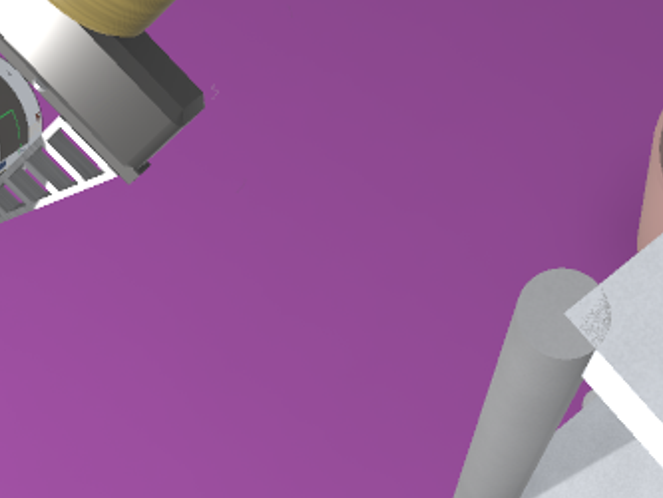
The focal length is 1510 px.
Q: How far does the camera sit from the spot at (96, 443)? Reply in plain English.
A: The camera is 73.1 cm from the spot at (96, 443).
Q: What's the z-distance of the spot at (92, 182) from the camera? Reply in plain English.
A: Roughly 49.3 cm from the viewpoint.
Q: Can you tell how far the spot at (277, 16) is from the camera? Reply in plain English.
A: The camera is 81.0 cm from the spot at (277, 16).
Q: I'd like to know which is nearer the camera: the spot at (357, 437) or the spot at (588, 447). Reply in plain English.
A: The spot at (588, 447) is nearer.
Q: Estimate the distance from the camera to the spot at (94, 204). Reply in plain English.
A: Approximately 77.4 cm.
Q: Estimate how far from the lens the spot at (385, 351) is. Reply in plain English.
A: Maybe 74.5 cm.
Q: need distance the spot at (277, 16) to the spot at (96, 443)
Reply in plain English.
A: Estimated: 24.3 cm.
